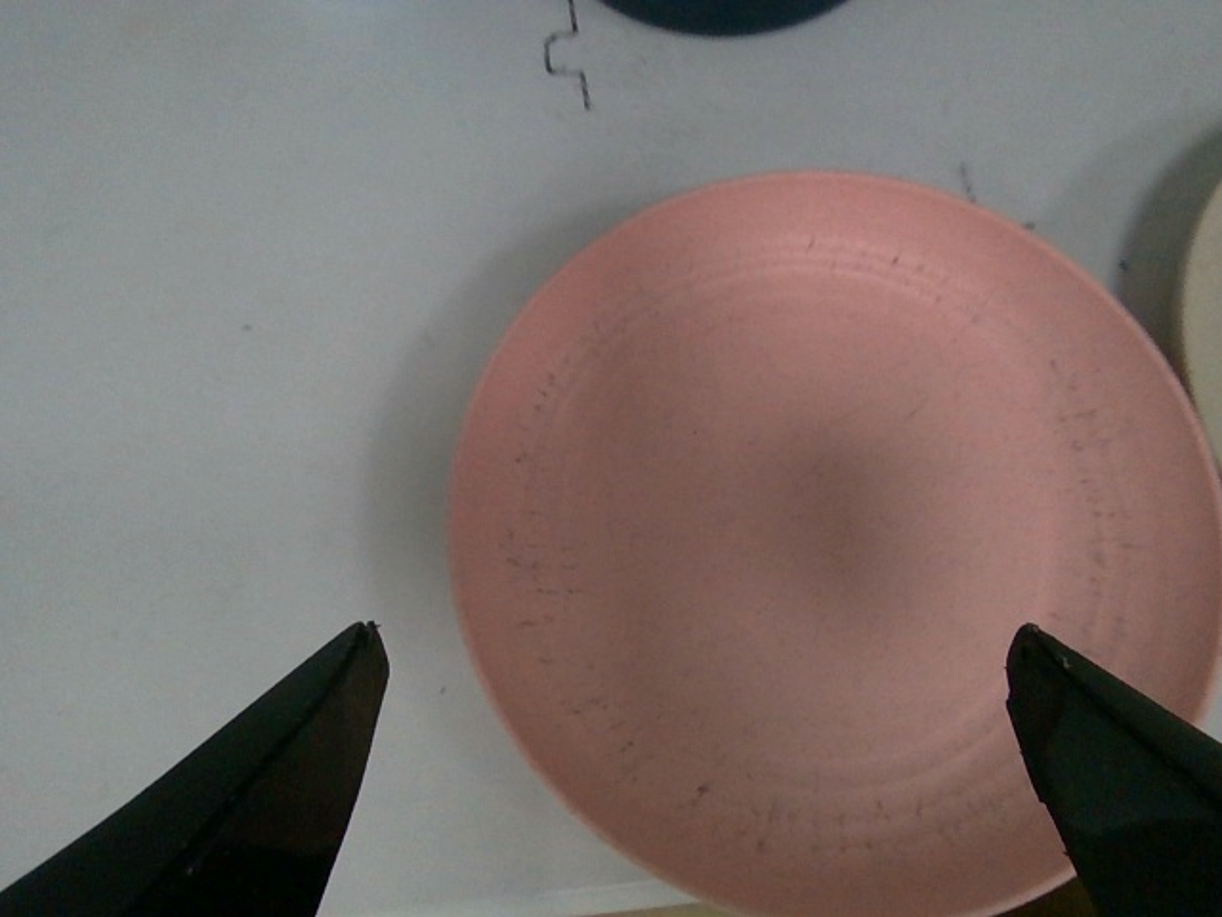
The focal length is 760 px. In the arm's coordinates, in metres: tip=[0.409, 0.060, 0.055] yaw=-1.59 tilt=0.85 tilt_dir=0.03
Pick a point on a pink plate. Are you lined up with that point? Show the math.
Pink plate: pixel (816, 430)
Where the gripper would land if lowered vertically: (653, 686)
Error right in the picture ≈ 0.054 m
Error up in the picture ≈ 0.083 m
Picture right, in the arm's axes = (cos(yaw), sin(yaw)) = (cos(-1.59), sin(-1.59)) = (-0.019, -1.000)
Picture up, in the arm's axes = (-sin(yaw), cos(yaw)) = (1.000, -0.019)
Move = error right · picture right + error up · picture up = 0.054 · (-0.019, -1.000) + 0.083 · (1.000, -0.019) = (0.082, -0.056) m
New position = tip + move = (0.409, 0.060) + (0.082, -0.056) = (0.491, 0.004) m
Length of the move = √(0.082² + (-0.056)²) = 0.099 m
Lined up (within 0.02 m)? 0.099 ≥ 0.02, so no
